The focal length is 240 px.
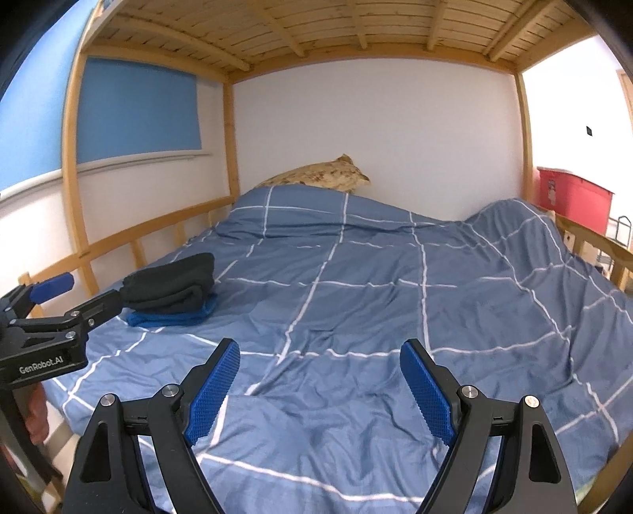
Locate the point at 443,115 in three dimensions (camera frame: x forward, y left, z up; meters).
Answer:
(1.020, -0.683, 0.872)

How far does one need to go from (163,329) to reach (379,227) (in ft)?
2.951

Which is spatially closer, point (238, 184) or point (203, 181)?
point (203, 181)

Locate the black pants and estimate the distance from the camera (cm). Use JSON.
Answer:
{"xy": [172, 283], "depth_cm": 48.8}

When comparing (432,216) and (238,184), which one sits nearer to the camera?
(432,216)

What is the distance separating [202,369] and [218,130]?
5.720 feet

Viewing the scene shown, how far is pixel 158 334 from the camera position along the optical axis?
42.9 cm

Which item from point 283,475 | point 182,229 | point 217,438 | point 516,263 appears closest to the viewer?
point 283,475

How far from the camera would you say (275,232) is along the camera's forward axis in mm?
1018

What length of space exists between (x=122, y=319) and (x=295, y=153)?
1.262 metres

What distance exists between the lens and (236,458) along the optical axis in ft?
0.653

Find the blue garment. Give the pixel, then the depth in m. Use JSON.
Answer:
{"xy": [174, 316], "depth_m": 0.487}

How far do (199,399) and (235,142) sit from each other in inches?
67.22

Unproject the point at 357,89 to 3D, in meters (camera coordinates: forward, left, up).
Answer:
(1.092, -0.209, 1.044)

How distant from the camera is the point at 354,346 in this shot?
41.4 centimetres

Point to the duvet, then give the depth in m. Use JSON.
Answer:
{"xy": [376, 297], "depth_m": 0.577}

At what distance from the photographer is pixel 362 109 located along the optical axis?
1.137 m

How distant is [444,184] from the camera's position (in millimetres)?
1169

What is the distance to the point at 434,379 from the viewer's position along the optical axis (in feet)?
0.258

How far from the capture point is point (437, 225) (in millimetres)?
1085
